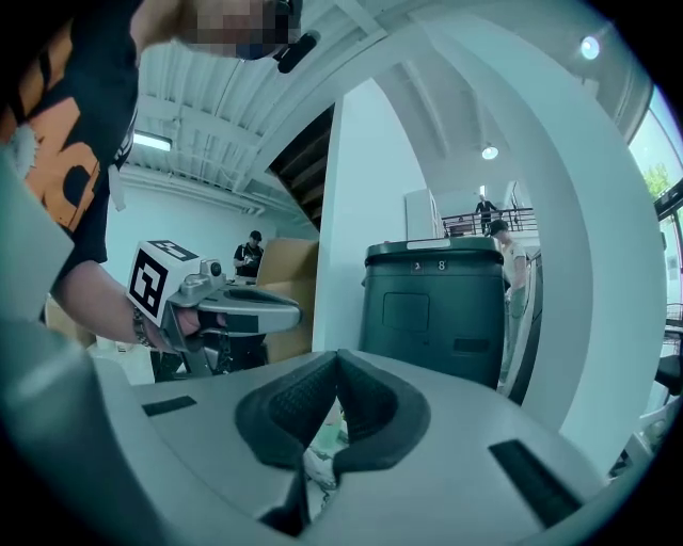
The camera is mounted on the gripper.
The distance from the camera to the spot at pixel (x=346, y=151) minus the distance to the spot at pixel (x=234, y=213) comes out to -191cm.
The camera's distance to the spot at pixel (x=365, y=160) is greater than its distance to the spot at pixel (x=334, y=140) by 15cm.
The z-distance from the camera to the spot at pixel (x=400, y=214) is 141cm.
